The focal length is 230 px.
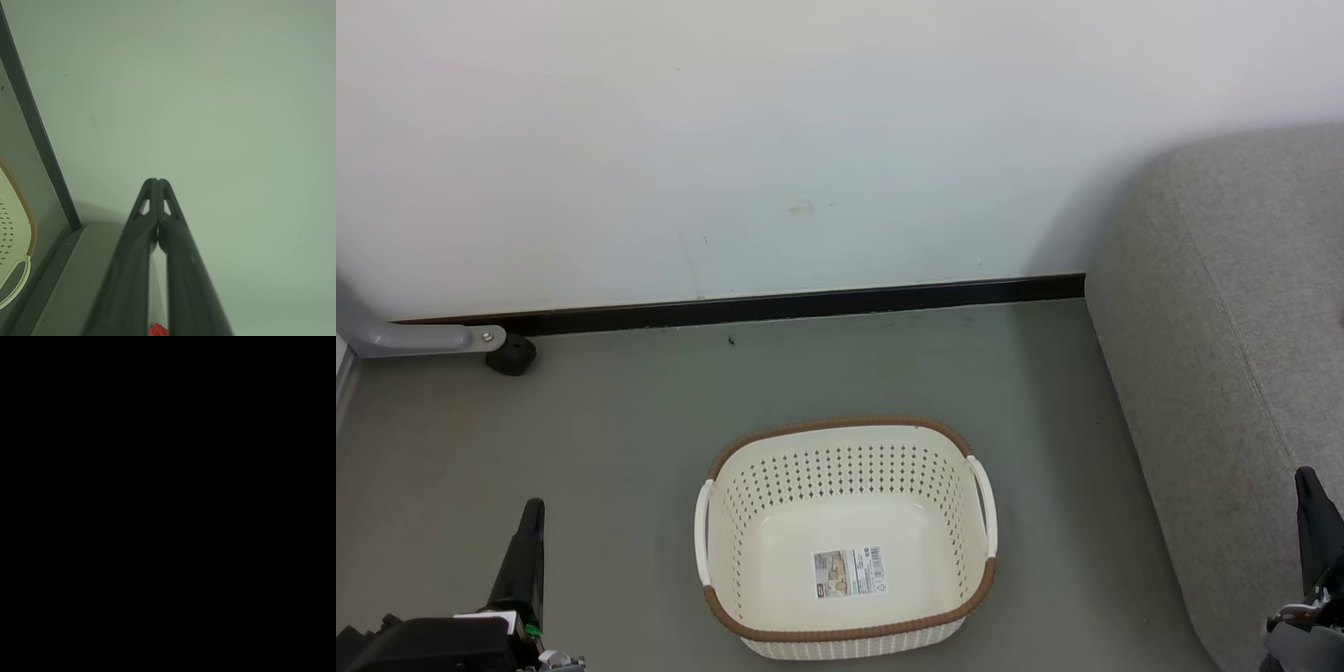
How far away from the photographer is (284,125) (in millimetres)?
569

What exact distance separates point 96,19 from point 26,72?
23.3cm

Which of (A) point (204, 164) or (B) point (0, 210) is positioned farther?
(A) point (204, 164)

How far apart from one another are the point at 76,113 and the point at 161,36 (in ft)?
0.99

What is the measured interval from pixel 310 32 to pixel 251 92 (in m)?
0.15

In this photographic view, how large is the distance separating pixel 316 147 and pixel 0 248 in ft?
2.47

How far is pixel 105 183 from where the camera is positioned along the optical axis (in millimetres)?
729

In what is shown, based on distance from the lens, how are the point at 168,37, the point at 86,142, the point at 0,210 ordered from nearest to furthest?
the point at 0,210 → the point at 168,37 → the point at 86,142

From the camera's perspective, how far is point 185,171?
2.182 feet

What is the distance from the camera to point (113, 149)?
0.68m

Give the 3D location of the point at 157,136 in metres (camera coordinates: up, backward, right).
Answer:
(0.087, -0.633, -0.029)

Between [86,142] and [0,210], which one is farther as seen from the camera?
[86,142]

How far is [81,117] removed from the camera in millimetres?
632

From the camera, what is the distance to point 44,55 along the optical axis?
559 mm

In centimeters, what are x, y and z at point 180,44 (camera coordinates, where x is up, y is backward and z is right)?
(28.4, -53.0, 2.9)

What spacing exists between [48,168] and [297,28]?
0.72 metres

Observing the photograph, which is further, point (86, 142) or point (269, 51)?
point (86, 142)

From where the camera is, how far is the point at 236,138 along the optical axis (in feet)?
1.96

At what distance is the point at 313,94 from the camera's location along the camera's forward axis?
535mm

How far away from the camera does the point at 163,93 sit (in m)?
0.59

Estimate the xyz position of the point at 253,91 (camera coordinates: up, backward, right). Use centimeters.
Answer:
(17.8, -54.5, 19.8)

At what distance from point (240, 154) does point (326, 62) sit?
0.867ft

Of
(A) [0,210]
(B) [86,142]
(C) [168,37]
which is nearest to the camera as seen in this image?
(A) [0,210]
